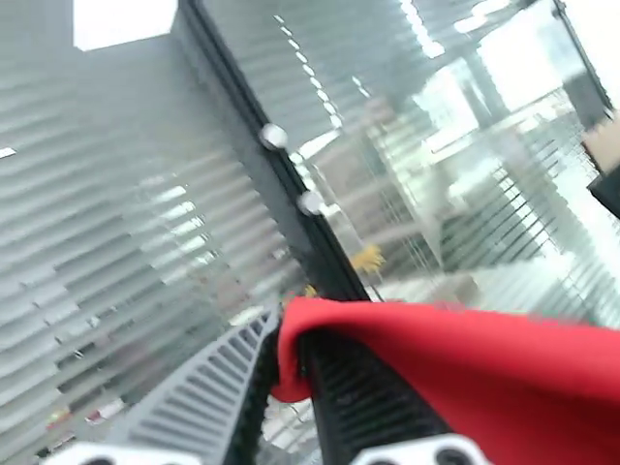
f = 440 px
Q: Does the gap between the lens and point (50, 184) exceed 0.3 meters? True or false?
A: True
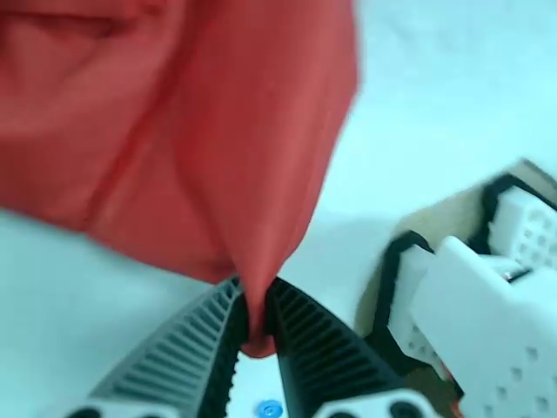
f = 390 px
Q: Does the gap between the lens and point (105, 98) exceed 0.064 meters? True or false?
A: True
